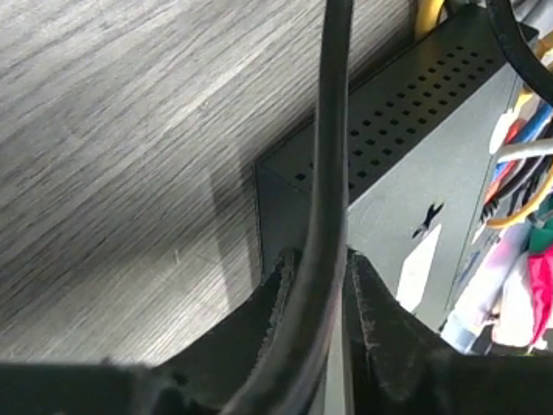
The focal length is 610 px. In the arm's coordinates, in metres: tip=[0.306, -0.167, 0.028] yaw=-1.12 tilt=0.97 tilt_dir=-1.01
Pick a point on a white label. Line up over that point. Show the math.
White label: at (415, 274)
Where the gripper would land: (264, 228)
Offset right in the image ~ 0.046 m
Offset up in the image ~ -0.050 m
Image right, in the arm's axes = (cos(yaw), sin(yaw)) = (cos(-1.12), sin(-1.12)) = (0.436, -0.900)
Image up, in the arm's axes = (-sin(yaw), cos(yaw)) = (0.900, 0.436)
Move = offset right * image right + offset up * image up = 0.046 * (0.436, -0.900) + (-0.050) * (0.900, 0.436) = (-0.025, -0.063) m
New position = tip + move = (0.306, -0.167) + (-0.025, -0.063) = (0.281, -0.230) m
Length of the move = sqrt((-0.025)**2 + (-0.063)**2) = 0.068 m
Lined up already (within 0.02 m)? 0.068 >= 0.02, so no
